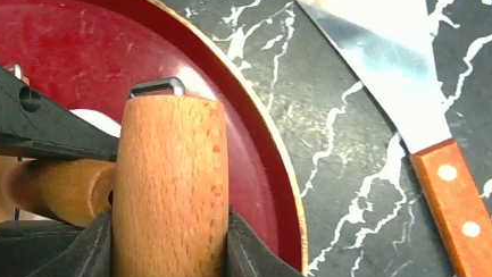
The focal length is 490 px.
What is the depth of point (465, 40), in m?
0.254
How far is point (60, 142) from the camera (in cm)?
16.2
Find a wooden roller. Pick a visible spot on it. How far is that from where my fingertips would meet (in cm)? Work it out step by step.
Where the fingertips would meet: at (149, 220), depth ≈ 14.9 cm
Wooden roller: at (169, 213), depth ≈ 11.7 cm
Forward = object depth − fingertip depth = 11.7 − 14.9 = -3.2 cm
Right of the fingertips ≈ 0.6 cm
Down from the fingertips ≈ -0.5 cm
Distance = √(forward² + right² + down²) = √((-3.2)² + 0.6² + (-0.5)²) = 3.3 cm
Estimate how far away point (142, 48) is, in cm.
26.2
